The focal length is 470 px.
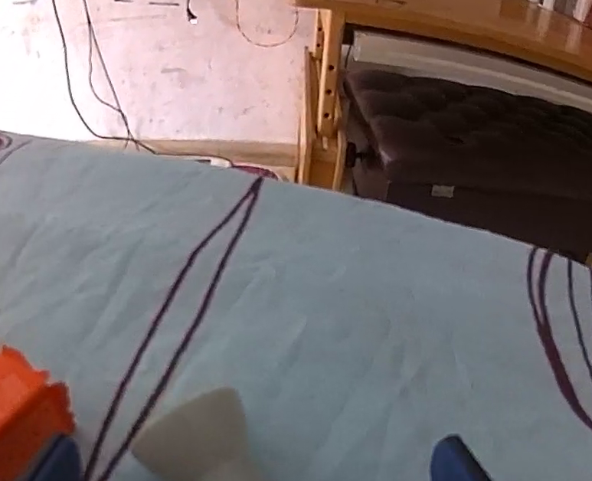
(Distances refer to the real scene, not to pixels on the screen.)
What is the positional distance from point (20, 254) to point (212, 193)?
9.3cm

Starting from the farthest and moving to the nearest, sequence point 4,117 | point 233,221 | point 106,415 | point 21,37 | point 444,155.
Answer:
point 4,117 > point 21,37 > point 444,155 > point 233,221 > point 106,415

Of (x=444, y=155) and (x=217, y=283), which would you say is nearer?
(x=217, y=283)

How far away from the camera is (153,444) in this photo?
104mm

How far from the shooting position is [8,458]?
10.5 centimetres

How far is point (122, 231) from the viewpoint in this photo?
0.644ft

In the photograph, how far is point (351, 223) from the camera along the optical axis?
0.21 meters

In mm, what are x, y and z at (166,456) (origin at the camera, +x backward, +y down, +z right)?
(-104, 52, -31)

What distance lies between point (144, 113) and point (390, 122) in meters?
0.94

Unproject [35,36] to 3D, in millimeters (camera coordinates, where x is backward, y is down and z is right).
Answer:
(-1314, -729, -841)

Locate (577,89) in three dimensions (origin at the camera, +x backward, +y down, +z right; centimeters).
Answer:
(-76.9, -31.4, 54.6)

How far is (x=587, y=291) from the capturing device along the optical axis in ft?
0.64

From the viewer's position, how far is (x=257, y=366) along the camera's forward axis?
152 mm

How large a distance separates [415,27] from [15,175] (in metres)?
0.70

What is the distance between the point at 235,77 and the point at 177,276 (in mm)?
1368

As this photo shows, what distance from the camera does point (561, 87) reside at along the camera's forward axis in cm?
76.8

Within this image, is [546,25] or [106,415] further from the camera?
[546,25]

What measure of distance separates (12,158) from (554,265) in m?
0.30

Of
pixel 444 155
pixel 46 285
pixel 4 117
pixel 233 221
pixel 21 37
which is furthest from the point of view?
pixel 4 117

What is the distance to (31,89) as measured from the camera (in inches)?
56.40

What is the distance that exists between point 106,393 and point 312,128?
0.84m

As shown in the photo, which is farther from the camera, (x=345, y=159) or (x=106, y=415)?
(x=345, y=159)

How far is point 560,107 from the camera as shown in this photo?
114.8 cm
